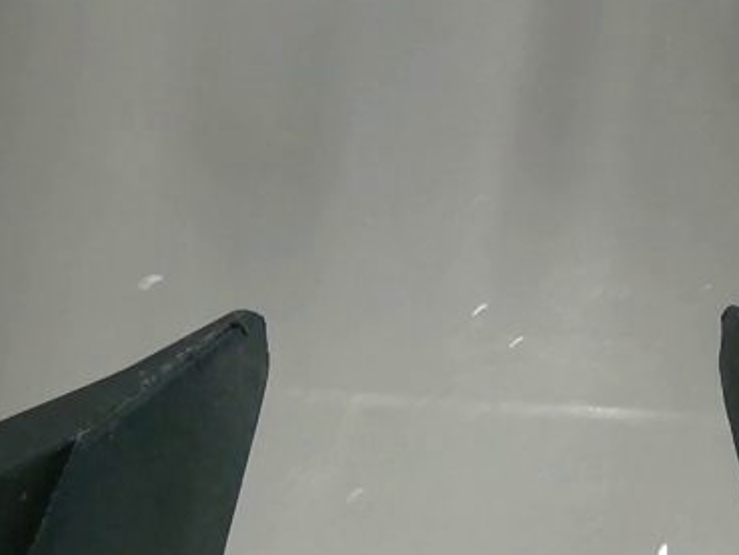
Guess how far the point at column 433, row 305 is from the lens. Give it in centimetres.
32 cm.
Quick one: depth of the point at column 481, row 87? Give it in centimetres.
31 cm.
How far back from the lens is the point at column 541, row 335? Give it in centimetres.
33 cm.
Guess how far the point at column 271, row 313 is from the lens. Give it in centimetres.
32 cm.
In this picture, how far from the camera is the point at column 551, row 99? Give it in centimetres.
31 cm.
